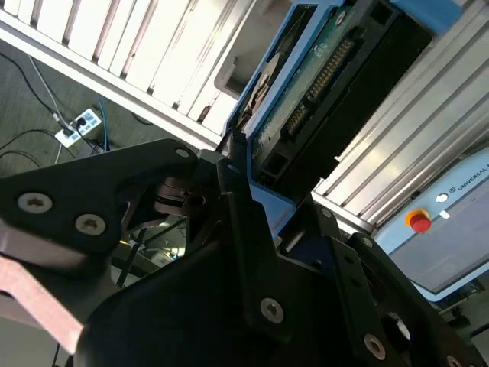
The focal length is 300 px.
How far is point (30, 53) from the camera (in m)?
0.397
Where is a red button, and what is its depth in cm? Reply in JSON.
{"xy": [420, 222], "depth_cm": 47.3}
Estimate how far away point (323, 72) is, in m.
0.112
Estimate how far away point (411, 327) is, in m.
0.093
